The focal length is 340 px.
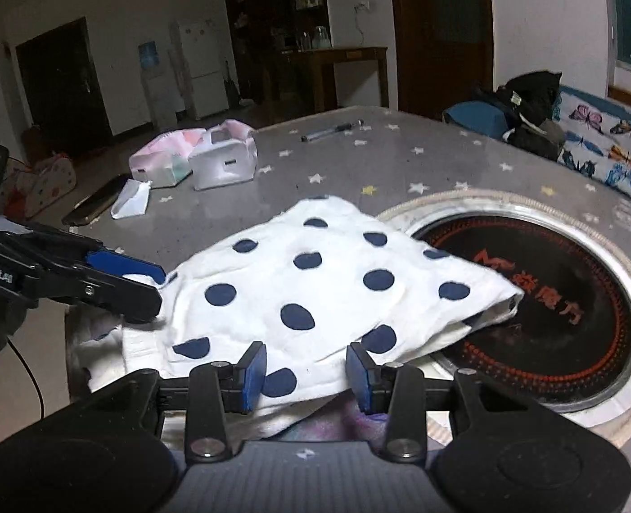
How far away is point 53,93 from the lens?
298.0 centimetres

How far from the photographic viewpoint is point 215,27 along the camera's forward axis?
3624 mm

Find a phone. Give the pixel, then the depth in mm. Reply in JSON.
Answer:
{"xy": [99, 200], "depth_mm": 453}

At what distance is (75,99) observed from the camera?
3.224 m

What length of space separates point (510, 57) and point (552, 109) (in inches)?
19.95

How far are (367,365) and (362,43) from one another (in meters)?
3.063

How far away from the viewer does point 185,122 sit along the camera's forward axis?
13.374ft

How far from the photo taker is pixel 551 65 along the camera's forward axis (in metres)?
1.360

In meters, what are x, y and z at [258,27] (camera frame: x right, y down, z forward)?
(-0.710, -2.982, 3.571)

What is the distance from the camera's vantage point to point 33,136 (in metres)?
2.693

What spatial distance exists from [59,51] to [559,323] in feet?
16.893

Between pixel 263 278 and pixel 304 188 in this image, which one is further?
pixel 304 188

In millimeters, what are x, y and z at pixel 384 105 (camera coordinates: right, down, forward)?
(602, -1315, 2671)

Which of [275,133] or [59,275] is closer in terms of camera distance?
[59,275]

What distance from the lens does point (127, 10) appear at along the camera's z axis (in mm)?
3023

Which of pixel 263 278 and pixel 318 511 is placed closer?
pixel 318 511

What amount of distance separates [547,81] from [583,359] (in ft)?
6.096

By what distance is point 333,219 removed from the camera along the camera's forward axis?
0.274 metres
